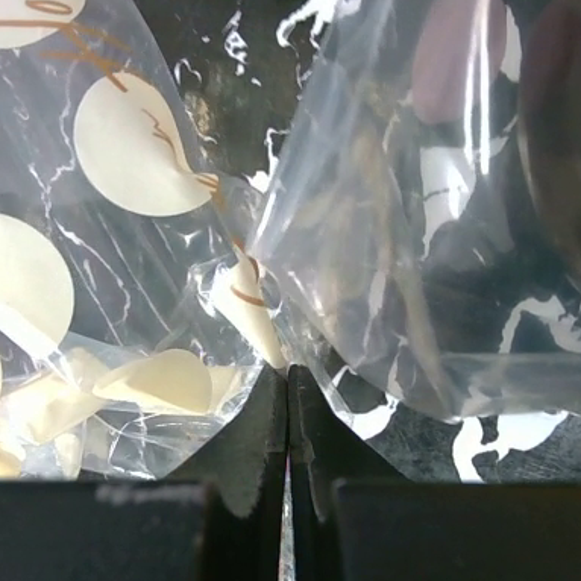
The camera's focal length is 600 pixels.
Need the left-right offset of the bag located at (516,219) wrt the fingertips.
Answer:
50 millimetres right, approximately.
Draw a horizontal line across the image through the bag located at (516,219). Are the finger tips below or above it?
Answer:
In the image, the finger tips are below the bag located at (516,219).
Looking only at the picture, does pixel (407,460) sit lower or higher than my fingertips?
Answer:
In the picture, pixel (407,460) appears lower than the fingertips.
